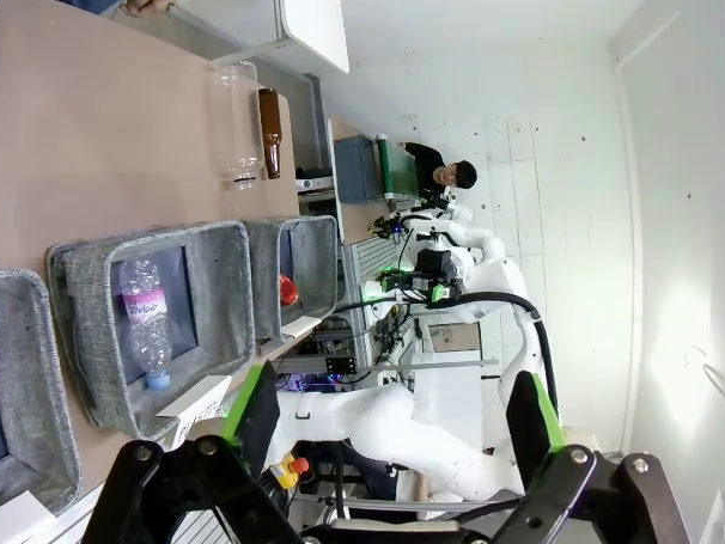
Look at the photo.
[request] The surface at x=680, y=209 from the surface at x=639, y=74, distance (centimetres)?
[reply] I get 92.3 cm.
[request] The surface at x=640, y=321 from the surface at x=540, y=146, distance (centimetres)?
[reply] I get 149.1 cm.
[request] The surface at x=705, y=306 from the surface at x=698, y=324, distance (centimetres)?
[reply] I get 14.2 cm.
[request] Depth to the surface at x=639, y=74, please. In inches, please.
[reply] Maybe 86.8 in.
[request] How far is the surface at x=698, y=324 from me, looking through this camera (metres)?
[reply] The camera is 1.985 m from the surface at x=698, y=324.
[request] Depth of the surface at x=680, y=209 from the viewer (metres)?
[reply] It's roughly 2.085 m from the lens.
